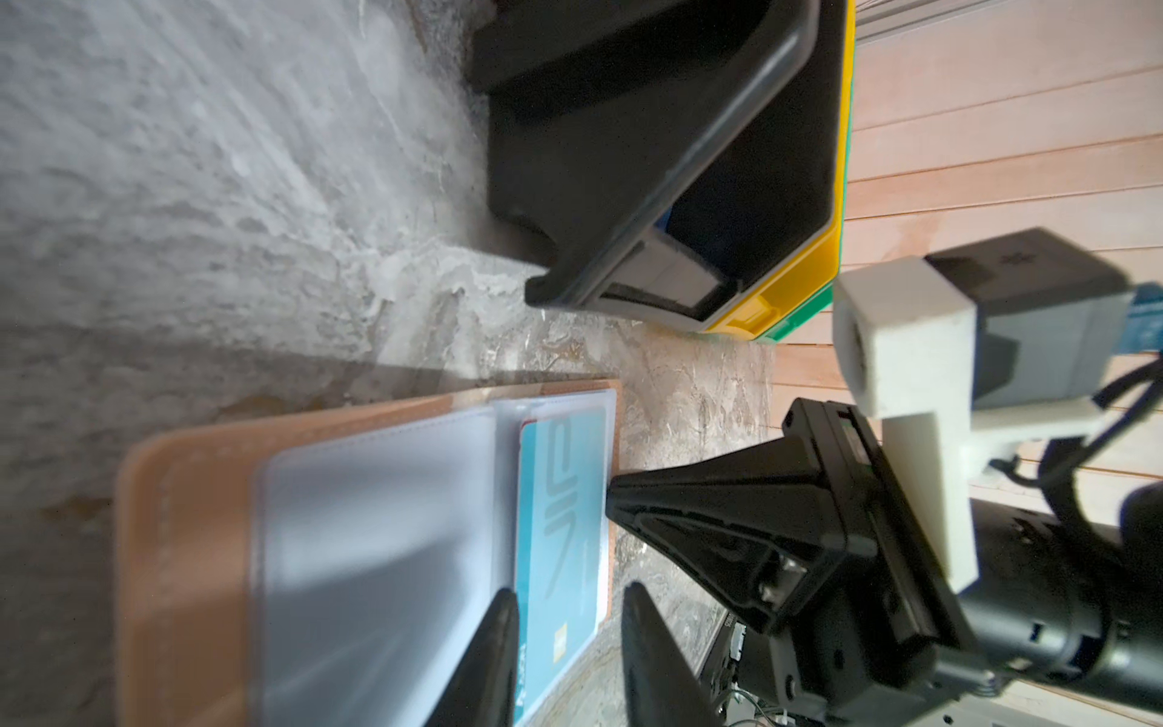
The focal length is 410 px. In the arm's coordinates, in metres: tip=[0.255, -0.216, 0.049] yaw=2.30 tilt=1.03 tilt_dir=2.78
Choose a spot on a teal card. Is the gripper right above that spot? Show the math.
Teal card: at (561, 535)
Going straight down, the gripper lands at: (470, 571)
Gap right in the picture ~ 0.038 m
Gap up in the picture ~ -0.004 m
Picture right, in the arm's axes = (cos(yaw), sin(yaw)) = (cos(2.30), sin(2.30)) = (-0.666, 0.746)
Picture up, in the arm's axes = (-sin(yaw), cos(yaw)) = (-0.746, -0.666)
Move = gap right * picture right + gap up * picture up = 0.038 * (-0.666, 0.746) + (-0.004) * (-0.746, -0.666) = (-0.022, 0.031) m
Target = tip + move = (0.255, -0.216) + (-0.022, 0.031) = (0.233, -0.185) m
Length of the move = sqrt((-0.022)**2 + 0.031**2) = 0.038 m
Lined up (within 0.02 m)? 0.038 >= 0.02, so no
